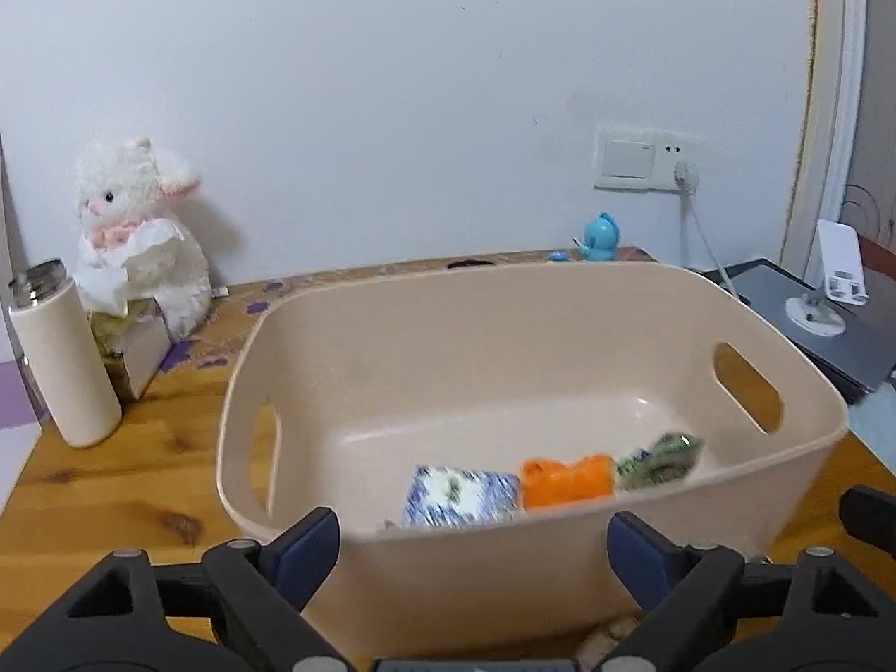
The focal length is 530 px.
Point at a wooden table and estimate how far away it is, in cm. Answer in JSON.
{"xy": [101, 489], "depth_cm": 32.2}
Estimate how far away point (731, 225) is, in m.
0.748
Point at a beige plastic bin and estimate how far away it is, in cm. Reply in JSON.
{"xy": [792, 383], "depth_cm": 26.2}
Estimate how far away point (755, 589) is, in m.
0.085
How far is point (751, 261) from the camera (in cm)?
79.7
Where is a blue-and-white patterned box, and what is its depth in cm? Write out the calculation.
Position in the image: (461, 496)
Edges: (407, 496), (518, 500)
Size in the image = √((518 − 407)² + (500 − 496)²) = 111 px
Physical size ≈ 6.5 cm
Depth = focal length × physical size ÷ size in the image = 530 × 6.5 ÷ 111 = 31.0 cm
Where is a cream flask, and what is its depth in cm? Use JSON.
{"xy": [63, 355], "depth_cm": 31.6}
